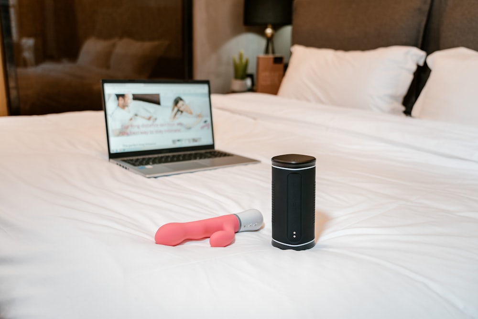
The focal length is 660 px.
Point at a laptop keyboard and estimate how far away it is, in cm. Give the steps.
Location: (175, 157)
Opposite edges: (123, 161), (230, 154)
Size in pixels = sqrt((230 - 123)^2 + (161 - 154)^2) = 107 px
Actual size: about 32.7 cm
Distance = focal length * actual size / size in pixels = 660 * 32.7 / 107 = 201.7 cm
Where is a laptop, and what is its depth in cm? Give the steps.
Location: (163, 127)
Opposite edges: (104, 104), (257, 161)
Size in pixels = sqrt((257 - 104)^2 + (161 - 104)^2) = 163 px
Actual size: about 50.8 cm
Distance = focal length * actual size / size in pixels = 660 * 50.8 / 163 = 205.7 cm
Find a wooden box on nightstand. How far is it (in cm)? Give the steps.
Location: (269, 73)
Opposite edges: (266, 93), (272, 54)
Size in pixels = sqrt((272 - 266)^2 + (93 - 54)^2) = 39 px
Actual size: about 20.9 cm
Distance = focal length * actual size / size in pixels = 660 * 20.9 / 39 = 353.7 cm
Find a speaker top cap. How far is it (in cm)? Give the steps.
Location: (293, 160)
Opposite edges: (271, 160), (315, 161)
Size in pixels = sqrt((315 - 271)^2 + (161 - 160)^2) = 44 px
Actual size: about 9.5 cm
Distance = focal length * actual size / size in pixels = 660 * 9.5 / 44 = 142.5 cm
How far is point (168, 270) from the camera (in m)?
1.370
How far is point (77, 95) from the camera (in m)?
3.561
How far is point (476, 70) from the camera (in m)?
2.203
